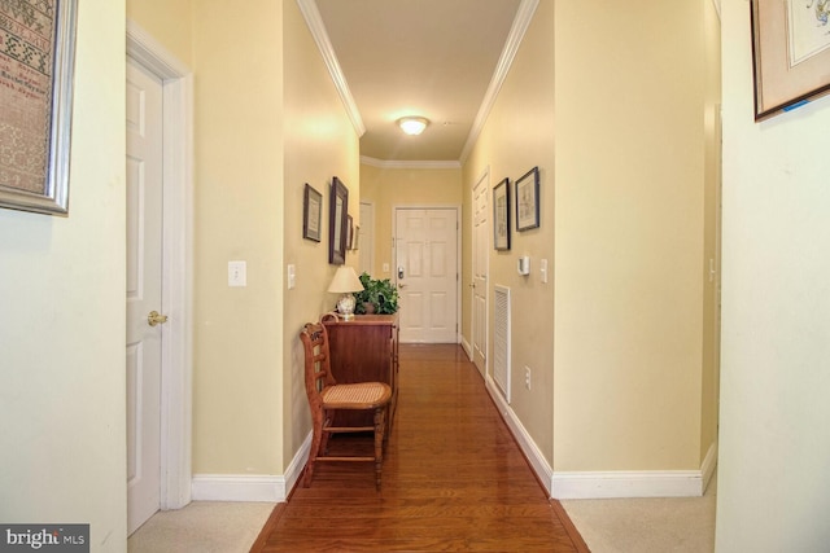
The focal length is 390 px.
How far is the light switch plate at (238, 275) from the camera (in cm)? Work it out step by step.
Endpoints: (237, 260), (237, 287)
True size ~ 12.9 cm
Size in the image = 287 - 260 = 27 px
Depth = focal length * true size / size in the image = 390 * 12.9 / 27 = 186.3 cm
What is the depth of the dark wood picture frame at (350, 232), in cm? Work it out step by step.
Endpoints: (351, 215), (350, 250)
True size ~ 34.9 cm
Size in the image = sqrt((351 - 350)**2 + (250 - 215)**2) = 35 px
Depth = focal length * true size / size in the image = 390 * 34.9 / 35 = 388.9 cm
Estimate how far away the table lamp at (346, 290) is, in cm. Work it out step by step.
Endpoints: (355, 272), (339, 314)
True size ~ 31.1 cm
Size in the image = sqrt((355 - 339)**2 + (314 - 272)**2) = 45 px
Depth = focal length * true size / size in the image = 390 * 31.1 / 45 = 269.5 cm
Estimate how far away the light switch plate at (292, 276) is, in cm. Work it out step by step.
Endpoints: (291, 263), (291, 289)
True size ~ 13.3 cm
Size in the image = 289 - 263 = 26 px
Depth = focal length * true size / size in the image = 390 * 13.3 / 26 = 199.5 cm
